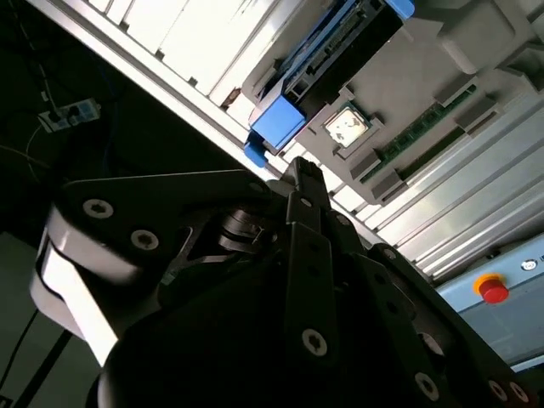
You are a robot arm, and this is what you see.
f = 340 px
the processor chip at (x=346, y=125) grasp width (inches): 1.4
